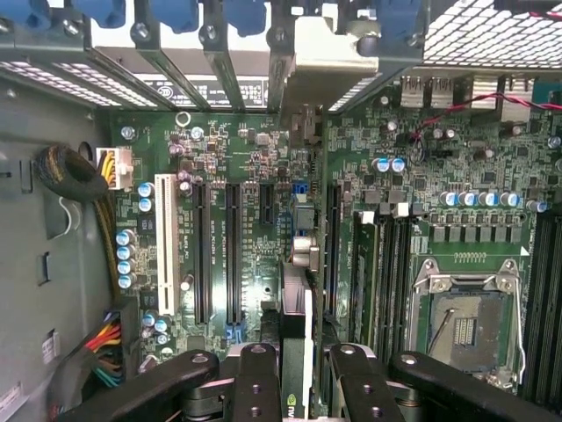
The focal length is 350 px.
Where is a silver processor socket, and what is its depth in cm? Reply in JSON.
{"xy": [462, 325], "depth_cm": 23.4}
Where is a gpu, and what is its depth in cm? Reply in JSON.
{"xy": [298, 303], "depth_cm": 12.7}
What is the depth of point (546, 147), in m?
0.22
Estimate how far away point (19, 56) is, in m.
0.11
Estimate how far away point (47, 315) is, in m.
0.16
